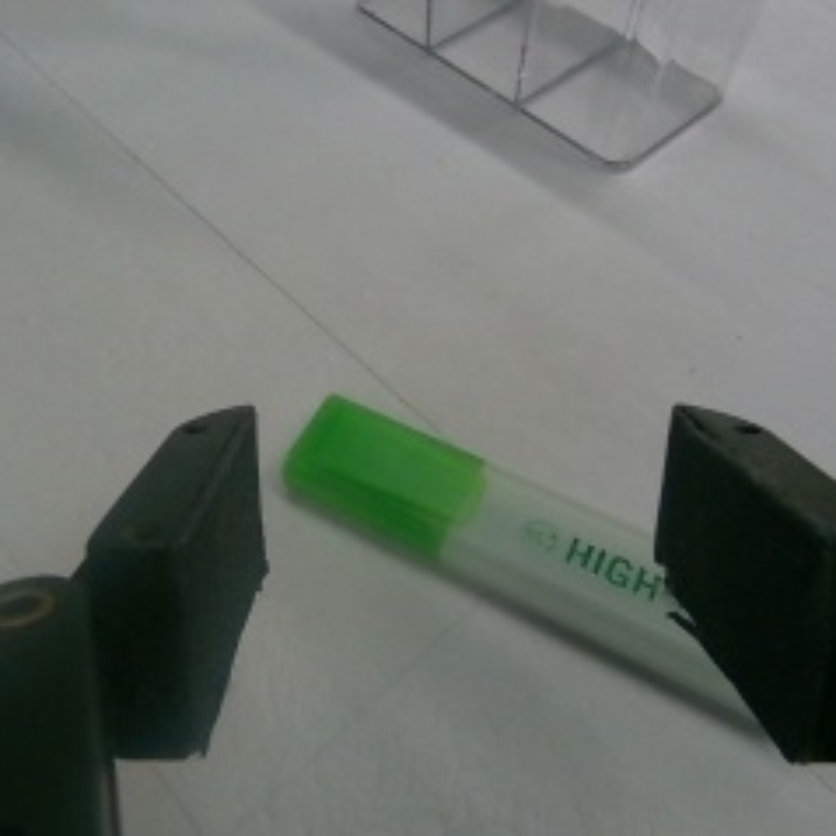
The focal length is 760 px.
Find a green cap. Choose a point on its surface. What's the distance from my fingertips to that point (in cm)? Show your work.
Where the fingertips would meet: pixel (454, 463), depth ≈ 11.2 cm
Green cap: pixel (397, 480), depth ≈ 16.1 cm
Ahead = object depth - fingertip depth = 16.1 - 11.2 = 4.9 cm
Right of the fingertips ≈ -0.8 cm
Down from the fingertips ≈ 0.7 cm
Distance = √(ahead² + right² + down²) = √(4.9² + (-0.8)² + 0.7²) = 5.0 cm
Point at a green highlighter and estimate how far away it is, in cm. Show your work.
Location: (505, 533)
Opposite edges: (513, 602), (565, 499)
Span in pixels = √((565 - 513)² + (602 - 499)²) = 115 px
Real span ≈ 2.4 cm
Depth = focal length × real span / span in pixels = 760 × 2.4 / 115 = 15.9 cm
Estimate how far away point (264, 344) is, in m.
0.198
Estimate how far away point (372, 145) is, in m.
0.239
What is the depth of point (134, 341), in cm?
20.0
